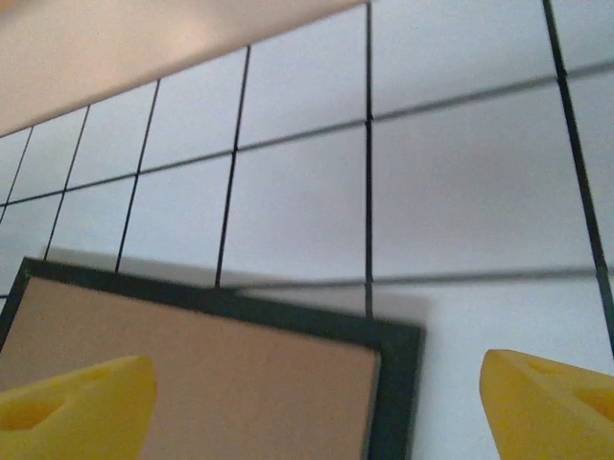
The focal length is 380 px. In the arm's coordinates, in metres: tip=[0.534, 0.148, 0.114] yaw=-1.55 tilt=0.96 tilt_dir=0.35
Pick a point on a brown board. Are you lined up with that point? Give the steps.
Brown board: pixel (247, 390)
Spot straight below the gripper: (402, 387)
Offset right in the picture ≈ -0.086 m
Offset up in the picture ≈ 0.001 m
Picture right, in the arm's axes = (cos(yaw), sin(yaw)) = (cos(-1.55), sin(-1.55)) = (0.021, -1.000)
Picture up, in the arm's axes = (-sin(yaw), cos(yaw)) = (1.000, 0.021)
Move = offset right × picture right + offset up × picture up = -0.086 × (0.021, -1.000) + 0.001 × (1.000, 0.021) = (-0.001, 0.086) m
Target = tip + move = (0.534, 0.148) + (-0.001, 0.086) = (0.533, 0.234) m
Distance to move = √((-0.001)² + 0.086²) = 0.086 m
Lined up (within 0.02 m)? 0.086 ≥ 0.02, so no
